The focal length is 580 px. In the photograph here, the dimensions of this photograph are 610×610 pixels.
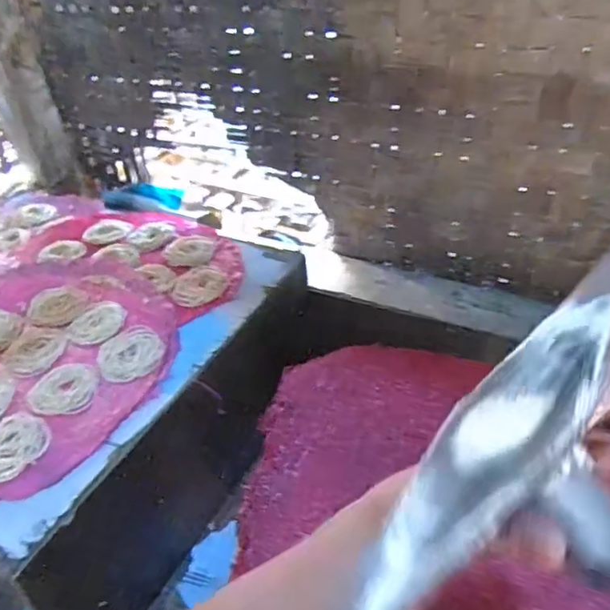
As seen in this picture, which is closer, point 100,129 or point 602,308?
point 602,308

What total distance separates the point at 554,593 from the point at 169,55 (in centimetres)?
95.1

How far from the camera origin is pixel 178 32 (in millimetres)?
964

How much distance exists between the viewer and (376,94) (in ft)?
2.831

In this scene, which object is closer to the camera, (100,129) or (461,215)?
(461,215)

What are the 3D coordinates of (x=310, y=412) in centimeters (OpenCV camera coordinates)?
(0.3, 11.4, 61.5)

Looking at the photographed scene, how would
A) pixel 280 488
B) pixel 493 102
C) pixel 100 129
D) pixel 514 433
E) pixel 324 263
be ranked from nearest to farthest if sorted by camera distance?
pixel 514 433
pixel 280 488
pixel 493 102
pixel 324 263
pixel 100 129

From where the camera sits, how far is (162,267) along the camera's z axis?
0.792 m

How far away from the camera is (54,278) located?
77.5cm

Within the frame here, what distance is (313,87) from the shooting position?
90.9 cm

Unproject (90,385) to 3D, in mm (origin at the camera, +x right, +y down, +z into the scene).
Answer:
(-234, 88, 609)

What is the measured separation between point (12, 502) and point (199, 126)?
43.60 inches

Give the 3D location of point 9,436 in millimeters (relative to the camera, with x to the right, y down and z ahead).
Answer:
(-295, 131, 549)

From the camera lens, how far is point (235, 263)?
0.797 metres

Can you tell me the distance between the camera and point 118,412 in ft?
1.935

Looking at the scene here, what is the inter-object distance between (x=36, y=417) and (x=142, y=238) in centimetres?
36.6

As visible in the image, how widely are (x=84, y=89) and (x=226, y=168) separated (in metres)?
0.331

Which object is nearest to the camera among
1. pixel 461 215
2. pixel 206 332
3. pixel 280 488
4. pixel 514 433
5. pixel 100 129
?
pixel 514 433

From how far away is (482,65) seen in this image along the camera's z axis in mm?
761

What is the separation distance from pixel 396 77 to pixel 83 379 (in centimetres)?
58.0

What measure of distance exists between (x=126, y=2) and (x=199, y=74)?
0.566 feet

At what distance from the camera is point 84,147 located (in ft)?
4.022
